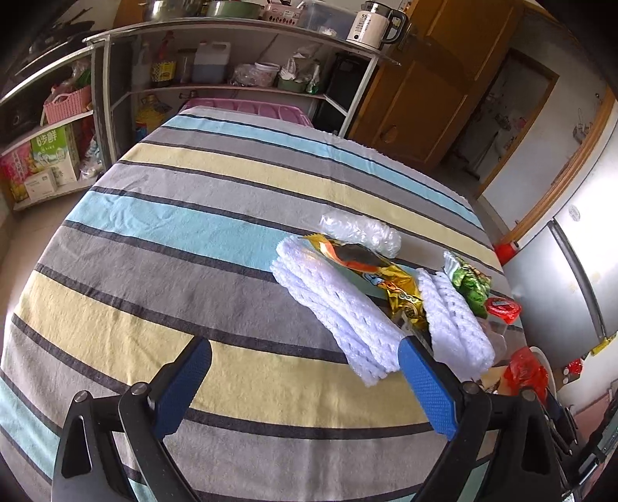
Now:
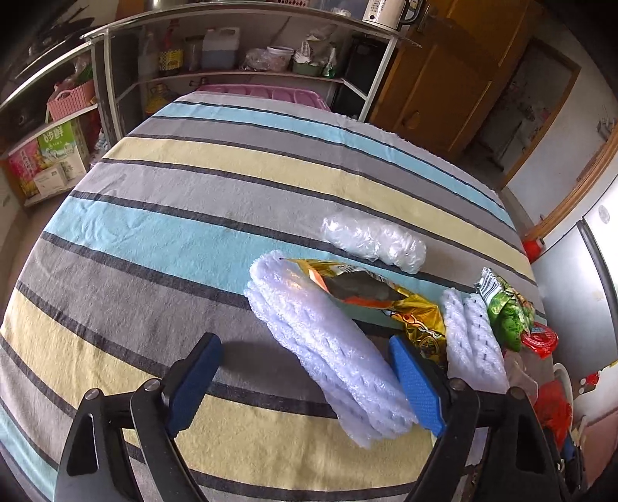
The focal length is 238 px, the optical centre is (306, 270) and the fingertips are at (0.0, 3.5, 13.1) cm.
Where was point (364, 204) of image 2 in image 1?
[350, 207]
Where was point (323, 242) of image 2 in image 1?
[321, 234]
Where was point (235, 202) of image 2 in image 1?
[250, 202]
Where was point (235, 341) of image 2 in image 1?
[261, 304]
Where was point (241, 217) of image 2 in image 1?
[256, 214]
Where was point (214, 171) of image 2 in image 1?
[228, 177]
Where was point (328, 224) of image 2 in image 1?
[325, 220]
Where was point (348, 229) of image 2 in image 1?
[341, 223]
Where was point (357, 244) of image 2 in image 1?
[348, 234]
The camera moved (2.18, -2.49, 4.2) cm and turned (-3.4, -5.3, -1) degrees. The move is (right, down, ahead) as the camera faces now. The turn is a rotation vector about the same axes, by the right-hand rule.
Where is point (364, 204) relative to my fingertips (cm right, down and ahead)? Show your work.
In image 1: (350, 207)
Lens distortion: small
Without the rotation = (350, 207) rotated by (3.4, 5.3, 1) degrees = (376, 191)
Disparity in y = 191 - 204 = -13 px
Pixels from centre = 191 - 270 = -79 px
Depth = (focal length * move down - pixels from centre * move ahead) / disparity = (238 * (-2.49) - (-79) * 4.2) / (-13) = (-592.62 - (-331.8)) / (-13) = -260.82 / (-13) = 20.1 cm
Right of the camera: about 5.1 cm
Down from the camera: about -5.8 cm
From the fingertips = (right, down, depth) - fingertips = (5.1, -5.8, 20.1) - (0.0, 3.5, 13.1) = (5.1, -9.3, 7.0) cm
Would closing now pinch that exact spot? no
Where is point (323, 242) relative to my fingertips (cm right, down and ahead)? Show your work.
In image 1: (321, 234)
Lens distortion: small
Without the rotation = (321, 234) rotated by (3.4, 5.3, 1) degrees = (344, 219)
Disparity in y = 219 - 242 = -23 px
Pixels from centre = 219 - 270 = -51 px
Depth = (focal length * move down - pixels from centre * move ahead) / disparity = (238 * (-2.49) - (-51) * 4.2) / (-23) = (-592.62 - (-214.2)) / (-23) = -378.42 / (-23) = 16.5 cm
Right of the camera = (x - centre x) * depth / focal length = (323 - 306) * 16.5 / 238 = 1.2 cm
Down from the camera = (y - centre y) * depth / focal length = (242 - 270) * 16.5 / 238 = -1.9 cm
From the fingertips = (right, down, depth) - fingertips = (1.2, -1.9, 16.5) - (0.0, 3.5, 13.1) = (1.2, -5.4, 3.4) cm
Would closing now pinch that exact spot? no
